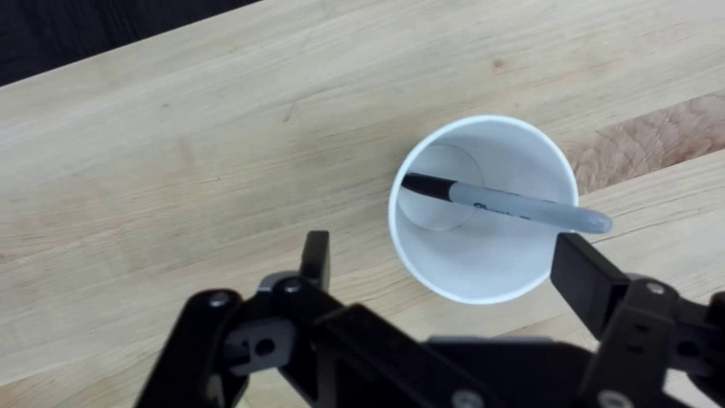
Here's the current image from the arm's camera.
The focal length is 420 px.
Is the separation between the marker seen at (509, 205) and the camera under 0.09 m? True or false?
False
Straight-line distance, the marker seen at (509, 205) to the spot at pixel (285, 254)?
Approx. 0.162 m
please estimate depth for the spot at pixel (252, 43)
Approx. 0.275 m
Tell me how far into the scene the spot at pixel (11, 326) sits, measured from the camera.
Approx. 0.297 m
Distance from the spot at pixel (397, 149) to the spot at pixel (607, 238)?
Approx. 0.171 m
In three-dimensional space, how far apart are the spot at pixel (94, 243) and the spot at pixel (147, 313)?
Approx. 0.061 m
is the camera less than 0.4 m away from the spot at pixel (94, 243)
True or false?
True
